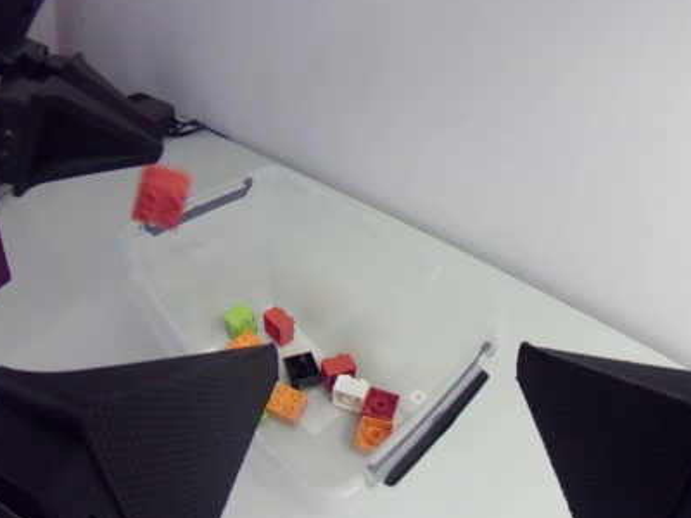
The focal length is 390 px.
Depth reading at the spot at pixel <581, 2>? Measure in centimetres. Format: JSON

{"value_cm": 31.9}

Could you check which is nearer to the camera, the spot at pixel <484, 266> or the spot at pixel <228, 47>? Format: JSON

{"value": "spot at pixel <484, 266>"}

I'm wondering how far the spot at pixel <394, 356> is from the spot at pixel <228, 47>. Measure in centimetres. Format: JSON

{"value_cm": 72.5}

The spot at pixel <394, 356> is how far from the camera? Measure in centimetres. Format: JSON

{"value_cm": 35.3}

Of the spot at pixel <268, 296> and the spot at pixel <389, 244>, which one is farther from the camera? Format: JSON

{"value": "spot at pixel <268, 296>"}

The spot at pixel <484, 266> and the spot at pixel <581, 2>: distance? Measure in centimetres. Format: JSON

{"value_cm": 40.3}

